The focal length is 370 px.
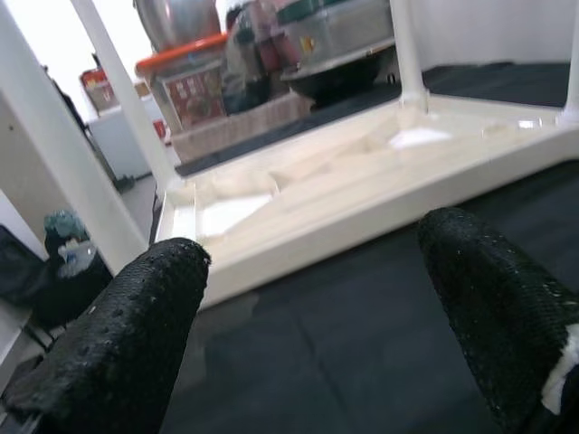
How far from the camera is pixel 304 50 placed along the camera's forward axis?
1.170 m

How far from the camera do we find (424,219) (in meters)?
0.104

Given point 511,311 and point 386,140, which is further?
point 386,140

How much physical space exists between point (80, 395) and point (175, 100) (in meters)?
1.390

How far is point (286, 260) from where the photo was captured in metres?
0.330

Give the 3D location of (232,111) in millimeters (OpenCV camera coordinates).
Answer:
(-227, -378, 1357)

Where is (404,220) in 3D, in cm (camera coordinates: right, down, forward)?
(10.3, 0.6, 34.1)

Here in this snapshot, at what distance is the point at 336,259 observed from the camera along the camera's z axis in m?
0.343

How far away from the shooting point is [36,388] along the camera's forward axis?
2.10 inches

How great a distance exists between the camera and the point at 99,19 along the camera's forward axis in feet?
1.606

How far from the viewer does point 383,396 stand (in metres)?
0.205

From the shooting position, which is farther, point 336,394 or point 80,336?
point 336,394

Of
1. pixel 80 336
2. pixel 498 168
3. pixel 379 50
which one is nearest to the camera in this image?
pixel 80 336

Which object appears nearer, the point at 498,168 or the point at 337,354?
the point at 337,354

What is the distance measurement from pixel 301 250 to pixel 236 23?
122.3 cm

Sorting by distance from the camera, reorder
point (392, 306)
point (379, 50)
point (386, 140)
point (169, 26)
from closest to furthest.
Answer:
point (392, 306)
point (386, 140)
point (379, 50)
point (169, 26)

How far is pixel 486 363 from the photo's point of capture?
74mm

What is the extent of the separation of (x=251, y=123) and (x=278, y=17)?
0.382 m

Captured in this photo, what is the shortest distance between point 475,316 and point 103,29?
1.896 feet

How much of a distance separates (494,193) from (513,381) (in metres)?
0.335

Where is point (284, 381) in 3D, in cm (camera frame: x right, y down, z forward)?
(-0.6, 10.8, 23.7)

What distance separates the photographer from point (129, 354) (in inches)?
2.43

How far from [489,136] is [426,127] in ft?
0.542
